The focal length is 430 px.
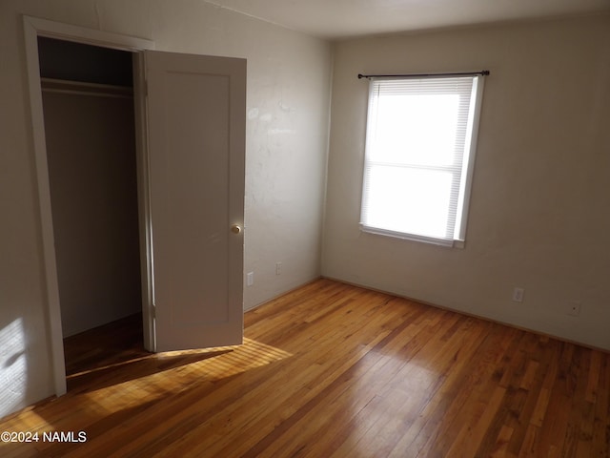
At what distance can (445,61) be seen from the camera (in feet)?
12.5

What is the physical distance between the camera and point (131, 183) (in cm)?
370

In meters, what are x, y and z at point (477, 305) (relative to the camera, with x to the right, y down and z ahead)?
(1.61, 0.71, 4.02)

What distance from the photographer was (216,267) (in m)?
3.14

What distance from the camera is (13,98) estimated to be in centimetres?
218

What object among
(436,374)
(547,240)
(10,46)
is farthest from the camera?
(547,240)

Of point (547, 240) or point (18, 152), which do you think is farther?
point (547, 240)

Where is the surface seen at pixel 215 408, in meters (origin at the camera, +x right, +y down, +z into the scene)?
(-0.53, 1.06, 2.56)

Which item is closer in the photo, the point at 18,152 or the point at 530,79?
the point at 18,152

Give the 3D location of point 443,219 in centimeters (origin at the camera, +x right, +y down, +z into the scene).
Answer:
(129, -8, 403)

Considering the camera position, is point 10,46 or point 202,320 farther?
point 202,320

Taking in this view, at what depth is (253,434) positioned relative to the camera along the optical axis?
7.70ft

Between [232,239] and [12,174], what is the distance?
1384mm

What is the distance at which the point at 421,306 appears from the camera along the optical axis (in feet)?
14.0

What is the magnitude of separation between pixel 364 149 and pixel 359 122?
0.90ft

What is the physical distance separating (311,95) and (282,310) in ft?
6.91

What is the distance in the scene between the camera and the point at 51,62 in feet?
10.3

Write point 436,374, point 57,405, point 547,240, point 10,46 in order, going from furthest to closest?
point 547,240 > point 436,374 > point 57,405 > point 10,46

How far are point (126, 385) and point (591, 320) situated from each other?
354cm

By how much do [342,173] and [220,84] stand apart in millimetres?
2026

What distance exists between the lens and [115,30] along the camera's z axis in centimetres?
258

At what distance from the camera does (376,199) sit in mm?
4418

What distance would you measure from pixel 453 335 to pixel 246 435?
2.06m
